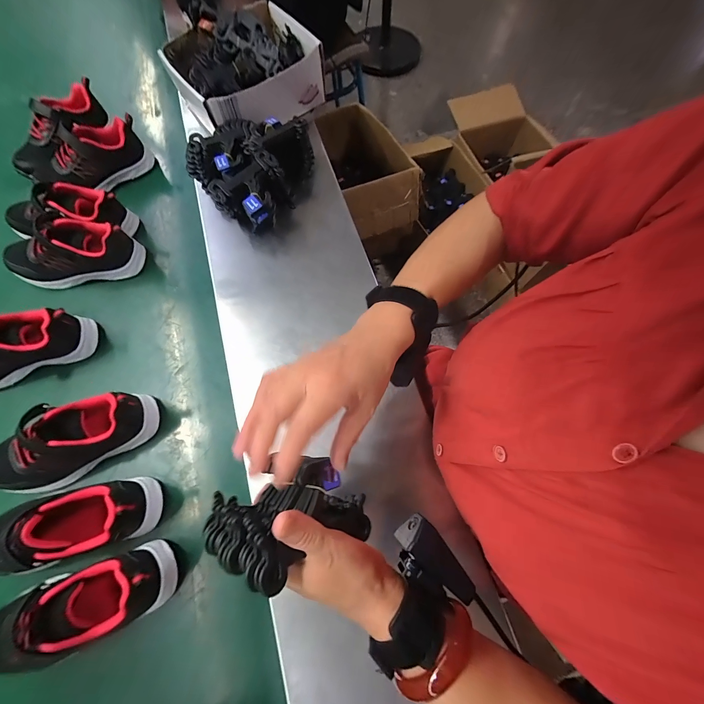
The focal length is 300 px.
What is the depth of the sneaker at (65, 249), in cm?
46.8
